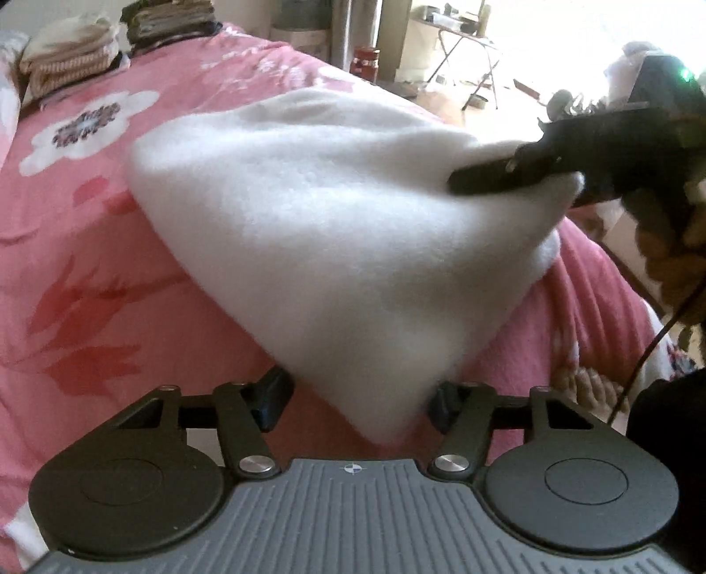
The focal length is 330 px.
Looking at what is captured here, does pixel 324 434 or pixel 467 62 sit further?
pixel 467 62

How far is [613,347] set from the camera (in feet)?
0.609

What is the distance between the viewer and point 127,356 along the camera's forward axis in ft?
0.528

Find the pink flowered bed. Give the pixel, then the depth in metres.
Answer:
[88, 264], 0.195 metres

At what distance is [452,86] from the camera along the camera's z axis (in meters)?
1.920

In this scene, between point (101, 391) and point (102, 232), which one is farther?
point (102, 232)

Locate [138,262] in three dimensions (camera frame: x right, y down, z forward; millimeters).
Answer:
(-156, -19, 202)

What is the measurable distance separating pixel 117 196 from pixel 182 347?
0.188 m

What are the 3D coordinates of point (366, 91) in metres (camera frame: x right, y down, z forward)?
(0.016, -0.276, 0.402)

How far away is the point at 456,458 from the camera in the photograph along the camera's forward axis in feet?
0.206

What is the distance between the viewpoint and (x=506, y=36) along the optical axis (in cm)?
173.1

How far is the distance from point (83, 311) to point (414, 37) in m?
2.107

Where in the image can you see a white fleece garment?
(331, 220)

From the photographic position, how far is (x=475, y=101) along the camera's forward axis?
1.727 meters

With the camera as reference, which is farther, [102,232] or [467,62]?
[467,62]

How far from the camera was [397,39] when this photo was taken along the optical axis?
1510 mm

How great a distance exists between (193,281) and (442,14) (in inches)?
80.70

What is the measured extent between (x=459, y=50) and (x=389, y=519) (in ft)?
7.966

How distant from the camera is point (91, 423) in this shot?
0.132 meters
